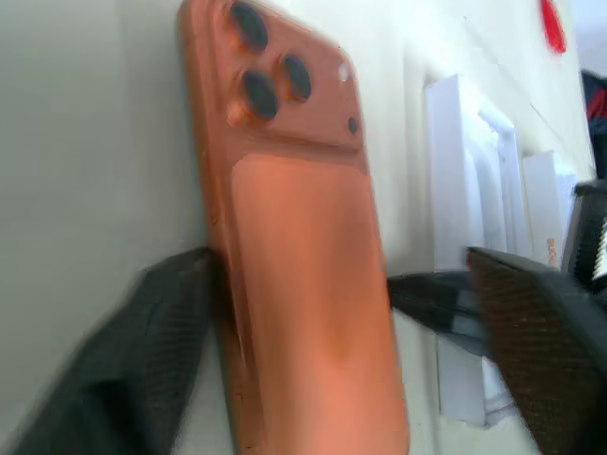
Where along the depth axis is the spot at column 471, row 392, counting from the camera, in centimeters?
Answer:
About 17 cm.
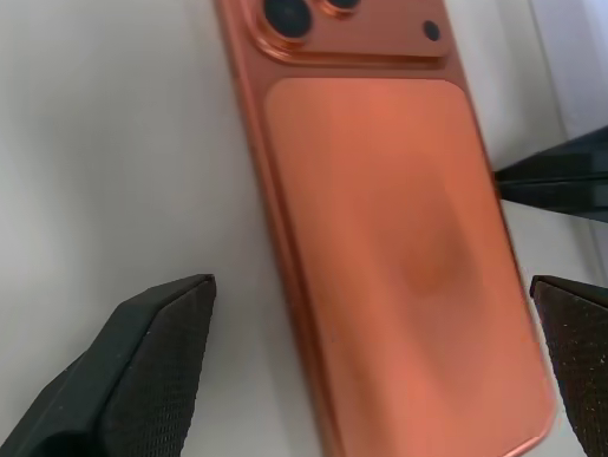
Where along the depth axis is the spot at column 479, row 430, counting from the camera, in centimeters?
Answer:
About 11 cm.
